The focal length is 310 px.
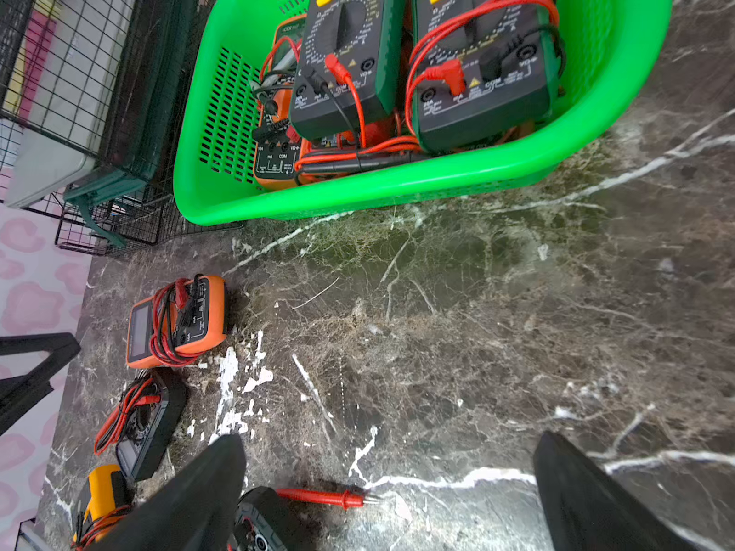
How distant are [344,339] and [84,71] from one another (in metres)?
0.303

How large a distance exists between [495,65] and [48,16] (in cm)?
58.2

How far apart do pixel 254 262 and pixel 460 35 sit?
0.996 ft

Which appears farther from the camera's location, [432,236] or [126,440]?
[126,440]

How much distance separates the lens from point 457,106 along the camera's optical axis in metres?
0.172

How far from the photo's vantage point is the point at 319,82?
0.703ft

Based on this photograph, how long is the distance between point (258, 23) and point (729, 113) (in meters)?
0.421

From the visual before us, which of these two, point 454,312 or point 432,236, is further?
point 432,236

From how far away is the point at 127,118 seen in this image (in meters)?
0.334

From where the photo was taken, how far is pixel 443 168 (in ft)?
0.524

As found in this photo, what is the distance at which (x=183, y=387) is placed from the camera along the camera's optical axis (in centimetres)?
40.4

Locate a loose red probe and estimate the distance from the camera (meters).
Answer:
[327,498], 0.261 meters

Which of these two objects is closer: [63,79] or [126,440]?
[63,79]

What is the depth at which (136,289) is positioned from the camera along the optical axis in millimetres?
535

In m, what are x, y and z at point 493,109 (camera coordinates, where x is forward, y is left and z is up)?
(0.163, -0.069, 0.084)

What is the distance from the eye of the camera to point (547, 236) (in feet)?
0.703

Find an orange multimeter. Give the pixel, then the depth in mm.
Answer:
(178,322), 354 mm

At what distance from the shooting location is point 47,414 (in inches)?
24.47

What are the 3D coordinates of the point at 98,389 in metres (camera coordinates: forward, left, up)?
(0.538, 0.440, -0.175)
